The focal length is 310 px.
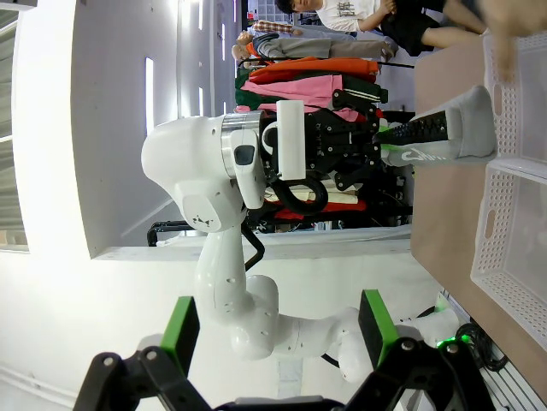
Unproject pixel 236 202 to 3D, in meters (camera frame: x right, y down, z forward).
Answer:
(-0.054, -0.011, 0.429)

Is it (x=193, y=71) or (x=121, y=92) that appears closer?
(x=121, y=92)

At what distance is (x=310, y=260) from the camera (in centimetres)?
185.7

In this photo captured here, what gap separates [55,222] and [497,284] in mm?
2334

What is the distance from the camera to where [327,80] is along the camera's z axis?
1599 millimetres

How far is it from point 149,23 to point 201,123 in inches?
131.11

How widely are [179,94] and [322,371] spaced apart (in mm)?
3707

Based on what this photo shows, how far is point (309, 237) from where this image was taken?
2231mm

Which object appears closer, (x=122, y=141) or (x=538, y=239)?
(x=538, y=239)

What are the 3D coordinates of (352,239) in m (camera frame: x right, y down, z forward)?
(0.550, 0.204, 2.150)

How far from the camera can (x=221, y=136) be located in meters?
0.363

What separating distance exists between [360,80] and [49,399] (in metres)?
3.803

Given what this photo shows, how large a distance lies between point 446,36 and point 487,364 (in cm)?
148.9

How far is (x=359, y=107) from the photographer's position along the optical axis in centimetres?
36.3

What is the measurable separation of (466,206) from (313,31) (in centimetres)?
388.2

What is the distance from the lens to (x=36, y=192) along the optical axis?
1724mm

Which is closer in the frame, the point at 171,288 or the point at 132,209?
the point at 171,288

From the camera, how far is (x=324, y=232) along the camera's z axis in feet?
7.666

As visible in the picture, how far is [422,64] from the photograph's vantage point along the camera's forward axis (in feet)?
2.380

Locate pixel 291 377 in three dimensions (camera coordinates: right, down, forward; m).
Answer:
(0.115, 1.196, 2.011)

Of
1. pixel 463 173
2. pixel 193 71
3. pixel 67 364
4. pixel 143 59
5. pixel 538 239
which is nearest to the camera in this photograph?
pixel 538 239

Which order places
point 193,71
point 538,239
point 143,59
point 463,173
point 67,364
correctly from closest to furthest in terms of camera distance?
point 538,239, point 463,173, point 67,364, point 143,59, point 193,71

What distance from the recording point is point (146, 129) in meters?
2.908
